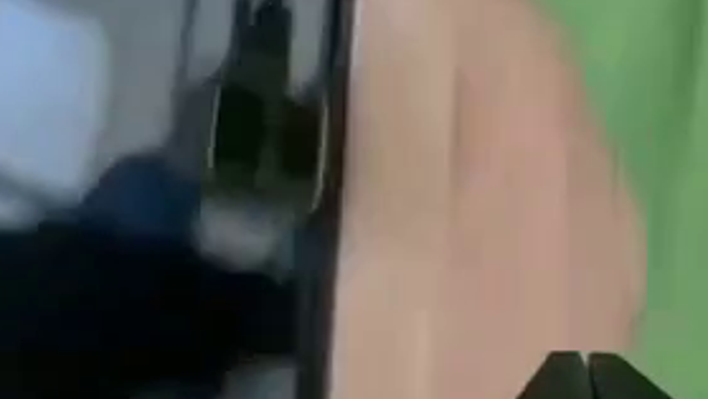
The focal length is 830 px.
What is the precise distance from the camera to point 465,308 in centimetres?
23.6

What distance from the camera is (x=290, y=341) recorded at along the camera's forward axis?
0.30 m

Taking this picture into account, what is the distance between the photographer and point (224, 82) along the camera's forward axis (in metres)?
0.30

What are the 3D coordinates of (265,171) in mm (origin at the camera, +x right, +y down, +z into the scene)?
(-28, -9, 293)

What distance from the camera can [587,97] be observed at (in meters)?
0.21

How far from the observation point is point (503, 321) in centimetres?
22.3

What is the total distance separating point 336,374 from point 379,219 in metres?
0.05

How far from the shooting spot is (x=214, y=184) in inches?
11.23

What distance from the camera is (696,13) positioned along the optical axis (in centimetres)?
19.4

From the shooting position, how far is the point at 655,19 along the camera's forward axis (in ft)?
0.67

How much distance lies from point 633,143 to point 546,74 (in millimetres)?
38

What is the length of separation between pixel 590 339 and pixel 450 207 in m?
0.07

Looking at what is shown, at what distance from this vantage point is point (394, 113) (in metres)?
0.28

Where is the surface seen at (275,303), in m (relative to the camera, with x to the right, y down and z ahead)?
(-0.027, 0.038, 0.312)

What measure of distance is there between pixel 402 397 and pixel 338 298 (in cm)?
4.7

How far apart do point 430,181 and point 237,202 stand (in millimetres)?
71

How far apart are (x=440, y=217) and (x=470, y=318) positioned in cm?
3.5

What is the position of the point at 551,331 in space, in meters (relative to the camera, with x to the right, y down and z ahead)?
(0.052, 0.035, 0.209)
